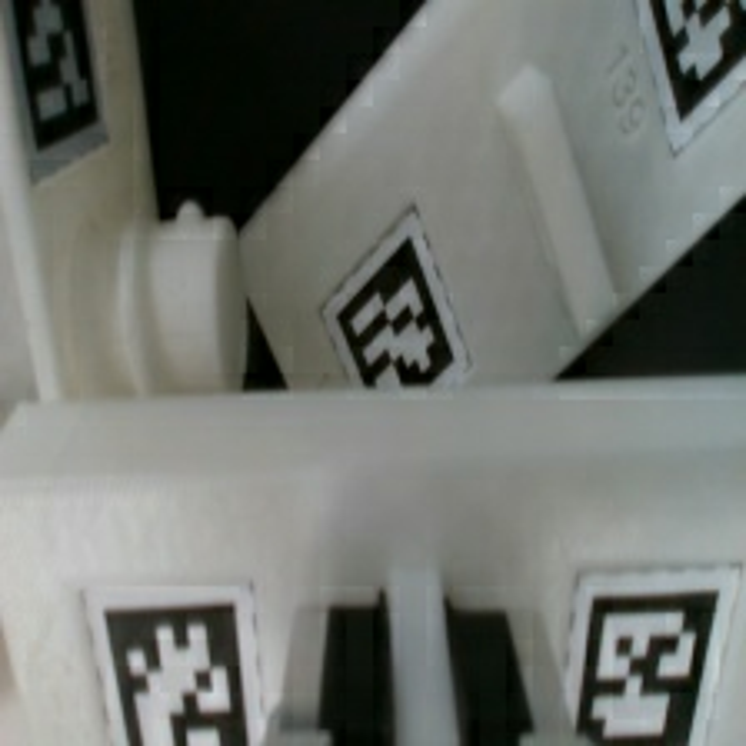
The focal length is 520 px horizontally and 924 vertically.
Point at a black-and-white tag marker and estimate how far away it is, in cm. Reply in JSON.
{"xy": [391, 324], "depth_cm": 12.1}
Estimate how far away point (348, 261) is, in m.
0.12
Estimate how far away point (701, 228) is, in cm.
11.5
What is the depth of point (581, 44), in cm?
10.8
